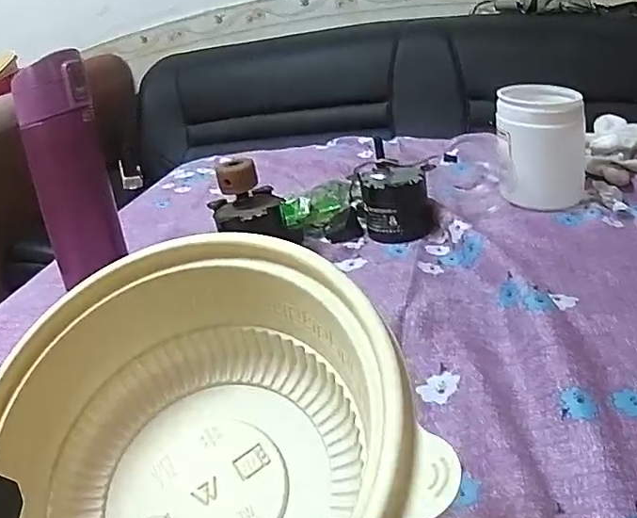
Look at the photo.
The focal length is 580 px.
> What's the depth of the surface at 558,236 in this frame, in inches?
About 18.7 inches.
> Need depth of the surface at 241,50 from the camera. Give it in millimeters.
It's about 1712 millimeters away.
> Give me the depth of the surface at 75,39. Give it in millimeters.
The depth is 1985 millimeters.
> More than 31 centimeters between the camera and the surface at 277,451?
No
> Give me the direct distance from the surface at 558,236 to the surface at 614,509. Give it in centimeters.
I get 29.4 centimeters.
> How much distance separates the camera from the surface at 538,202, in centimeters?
Looks like 52.0 centimeters.
